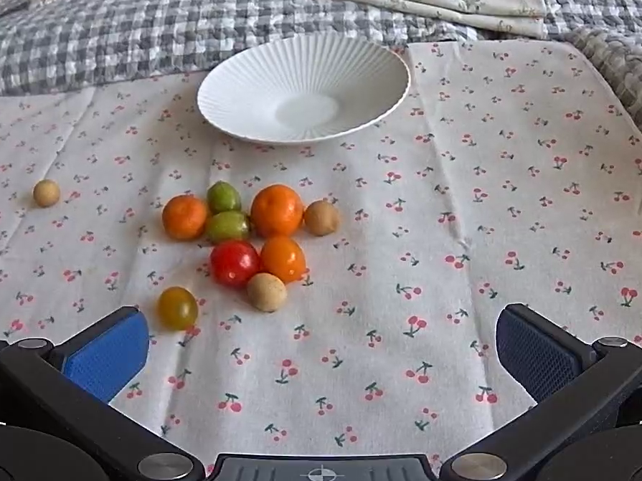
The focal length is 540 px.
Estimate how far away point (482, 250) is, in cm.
39.0
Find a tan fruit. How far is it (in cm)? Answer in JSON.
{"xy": [321, 218], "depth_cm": 41.2}
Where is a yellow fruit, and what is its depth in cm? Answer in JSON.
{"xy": [45, 192], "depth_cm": 47.4}
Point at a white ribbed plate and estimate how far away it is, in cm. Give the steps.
Pixel: (321, 85)
Edge pixels: (200, 111), (408, 67)
Apparent size = √((408 - 200)² + (111 - 67)²) = 213 px
Real size ≈ 21.6 cm
Depth = focal length × real size / apparent size = 540 × 21.6 / 213 = 54.8 cm
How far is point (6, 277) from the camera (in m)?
0.407
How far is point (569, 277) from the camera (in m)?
0.355
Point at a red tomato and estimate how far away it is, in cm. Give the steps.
Pixel: (233, 260)
Edge pixels: (210, 263), (260, 263)
Apparent size = 260 - 210 = 50 px
Real size ≈ 3.6 cm
Depth = focal length × real size / apparent size = 540 × 3.6 / 50 = 38.9 cm
